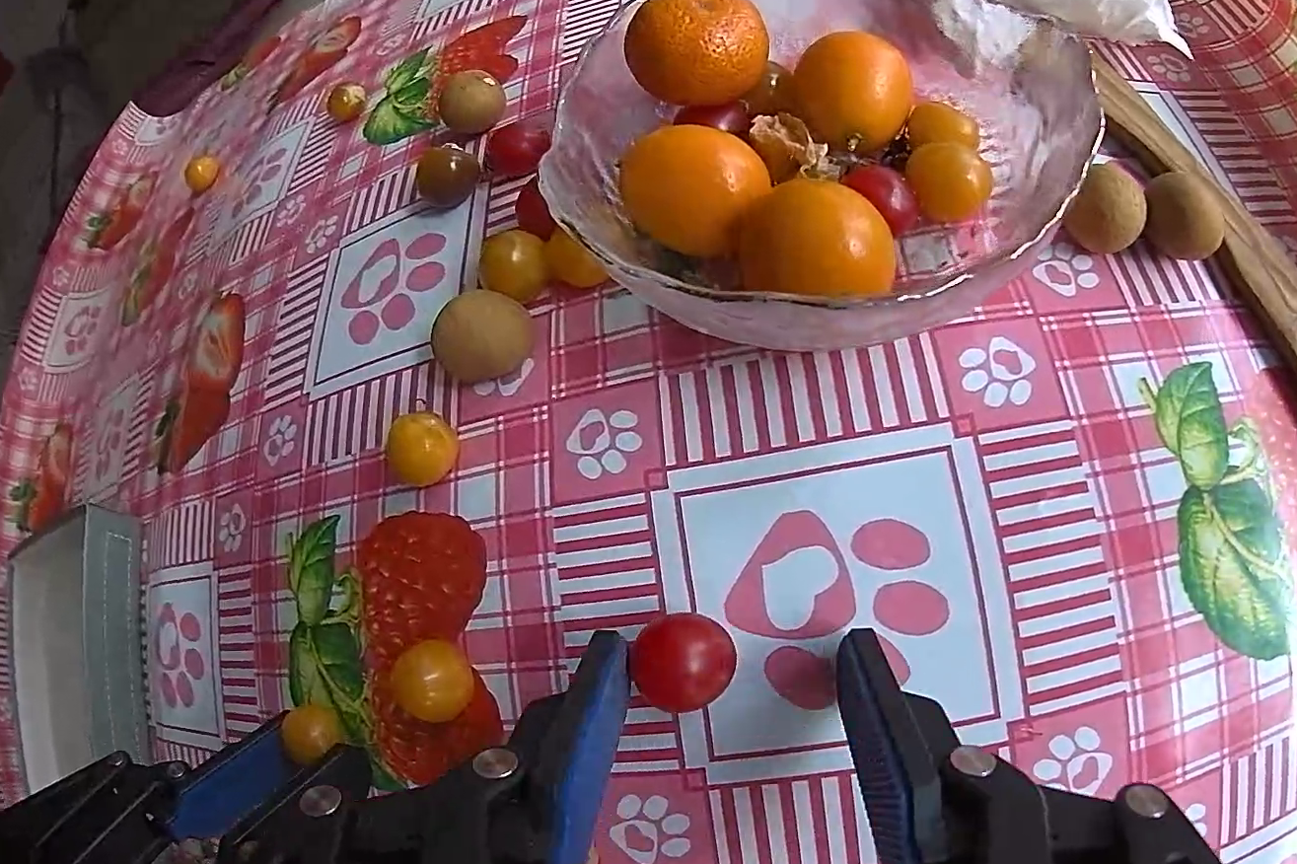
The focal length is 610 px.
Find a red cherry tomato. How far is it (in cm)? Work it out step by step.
Pixel: (683, 656)
Edges: (640, 692), (724, 629)
Size in pixels = √((724 − 640)² + (692 − 629)²) = 105 px
Physical size ≈ 2.2 cm
Depth = focal length × physical size ÷ size in pixels = 610 × 2.2 ÷ 105 = 12.8 cm
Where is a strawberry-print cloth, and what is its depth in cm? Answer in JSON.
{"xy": [994, 491], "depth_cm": 13.0}
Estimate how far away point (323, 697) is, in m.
0.15
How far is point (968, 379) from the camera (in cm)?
13.7
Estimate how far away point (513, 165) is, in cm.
17.0
